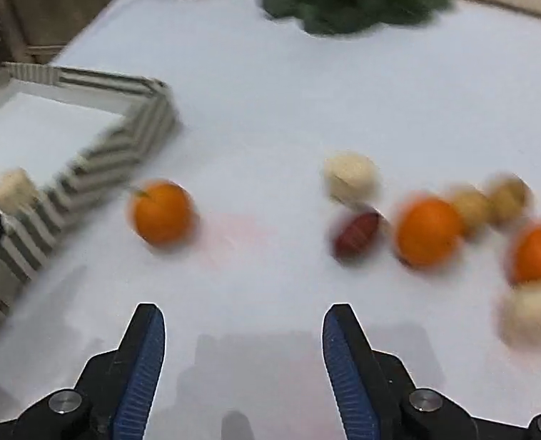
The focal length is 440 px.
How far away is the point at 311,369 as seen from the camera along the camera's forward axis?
0.170 metres

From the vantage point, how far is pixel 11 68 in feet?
1.168

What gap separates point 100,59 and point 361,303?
354mm

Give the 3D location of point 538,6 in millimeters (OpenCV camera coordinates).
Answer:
(261, -199, 327)

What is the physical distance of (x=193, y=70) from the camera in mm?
343

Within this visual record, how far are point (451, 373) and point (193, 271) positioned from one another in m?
0.128

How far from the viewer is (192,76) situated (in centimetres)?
33.6

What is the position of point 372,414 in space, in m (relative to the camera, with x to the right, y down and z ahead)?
(0.020, 0.037, 0.078)

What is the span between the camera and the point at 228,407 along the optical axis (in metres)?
0.164

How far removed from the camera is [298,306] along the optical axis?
0.191 metres

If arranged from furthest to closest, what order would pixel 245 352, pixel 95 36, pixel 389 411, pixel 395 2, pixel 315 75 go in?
pixel 95 36
pixel 395 2
pixel 315 75
pixel 245 352
pixel 389 411

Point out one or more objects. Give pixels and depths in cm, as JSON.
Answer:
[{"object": "single orange", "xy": [163, 211], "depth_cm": 20.6}]

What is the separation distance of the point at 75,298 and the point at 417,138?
212 mm

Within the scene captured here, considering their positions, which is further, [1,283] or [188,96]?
[188,96]

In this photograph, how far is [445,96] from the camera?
0.274 metres

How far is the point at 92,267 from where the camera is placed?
0.220m

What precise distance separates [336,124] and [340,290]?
11.8 centimetres
